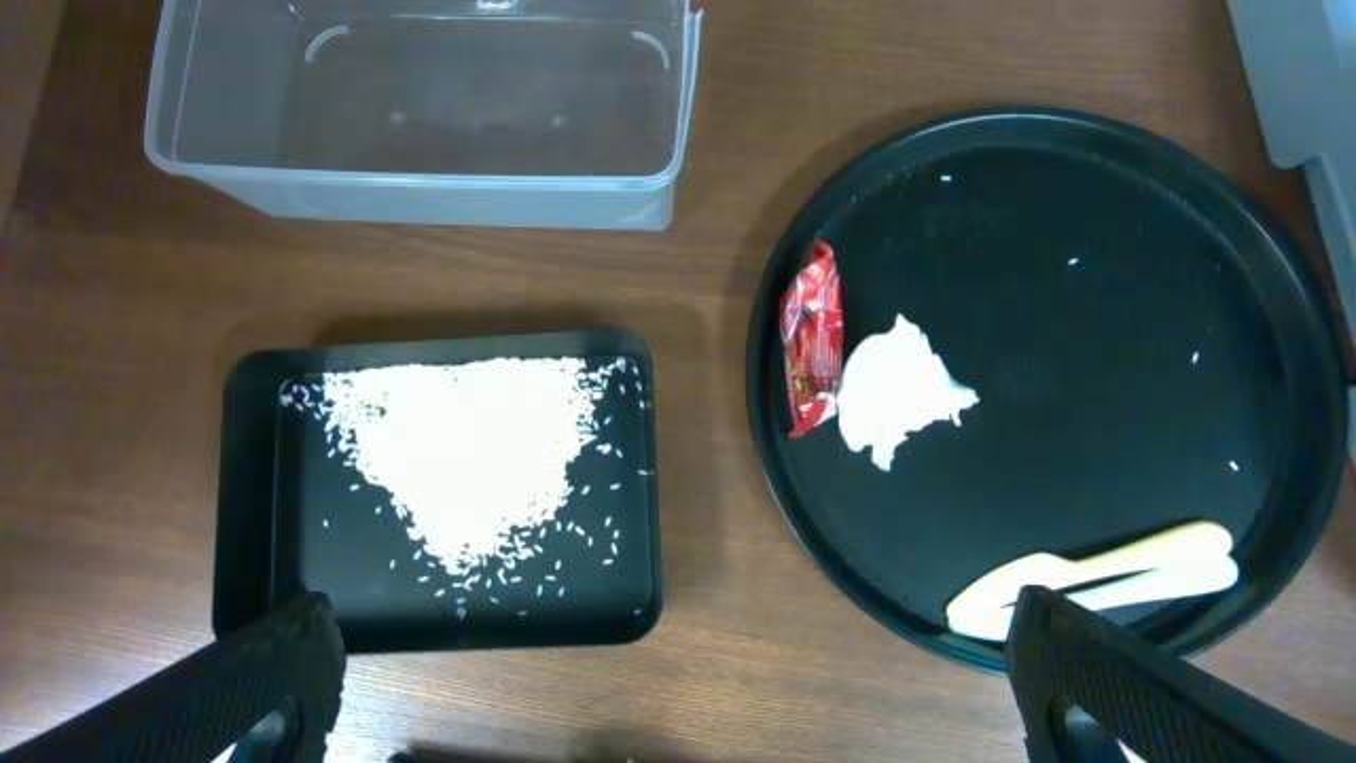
Need depth of the red snack wrapper @ (812, 304) from the camera. In millimetres, please. A rough figure will do. Tell me briefly.
I'd say 422 mm.
How far is the black tray @ (304, 537) located from the red snack wrapper @ (812, 304), in millimetres? A rough figure will do. Tell me briefly.
Roughly 358 mm.
Check the length of the red snack wrapper @ (812, 304). In millimetres, please. A rough figure will do. Tell me briefly.
About 101 mm.
For a 20 mm opening, is the red snack wrapper @ (812, 304) narrow enough? (Y/N)
N.
How wide does the black tray @ (304, 537) measure, in millimetres? A rough figure will do. Tell me briefly.
Close to 267 mm.
At what distance from the camera does the black tray @ (304, 537) appear, in millimetres? A rough figure will do. Tell me briefly.
About 443 mm.
